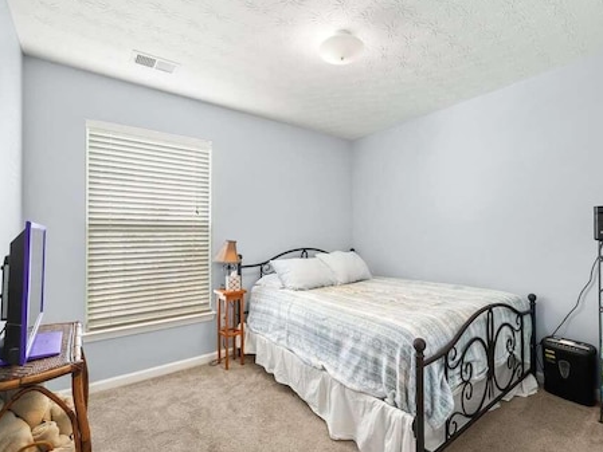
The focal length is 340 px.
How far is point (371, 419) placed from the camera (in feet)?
6.04

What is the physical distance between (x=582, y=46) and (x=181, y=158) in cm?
334

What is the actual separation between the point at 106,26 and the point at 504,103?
313 cm

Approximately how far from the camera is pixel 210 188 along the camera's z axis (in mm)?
3451

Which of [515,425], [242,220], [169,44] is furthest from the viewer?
[242,220]

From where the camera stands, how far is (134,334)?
3.03m

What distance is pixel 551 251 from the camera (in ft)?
8.46

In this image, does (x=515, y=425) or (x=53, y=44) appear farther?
(x=53, y=44)

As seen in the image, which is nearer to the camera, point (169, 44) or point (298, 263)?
point (169, 44)

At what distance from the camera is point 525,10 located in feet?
6.34

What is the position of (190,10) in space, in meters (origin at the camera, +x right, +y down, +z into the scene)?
(-0.64, -1.27, 2.09)

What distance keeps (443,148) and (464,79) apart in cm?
76

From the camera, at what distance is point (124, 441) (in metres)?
2.14

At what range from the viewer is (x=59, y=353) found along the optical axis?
1.49 meters

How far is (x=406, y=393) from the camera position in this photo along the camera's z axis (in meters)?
1.71

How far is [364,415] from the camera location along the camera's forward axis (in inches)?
75.4

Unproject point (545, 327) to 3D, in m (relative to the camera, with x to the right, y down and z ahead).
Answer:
(2.04, 0.85, 2.61)

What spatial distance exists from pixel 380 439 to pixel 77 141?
307 centimetres

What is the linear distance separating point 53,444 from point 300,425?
1.36m

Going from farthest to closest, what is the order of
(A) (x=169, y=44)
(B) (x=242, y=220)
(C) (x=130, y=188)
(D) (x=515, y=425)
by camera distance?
(B) (x=242, y=220) → (C) (x=130, y=188) → (A) (x=169, y=44) → (D) (x=515, y=425)

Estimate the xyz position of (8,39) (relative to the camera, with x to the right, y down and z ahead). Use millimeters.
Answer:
(-1694, -1086, 2169)

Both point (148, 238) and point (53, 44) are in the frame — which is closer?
point (53, 44)

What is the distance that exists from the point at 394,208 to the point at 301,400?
2375 millimetres
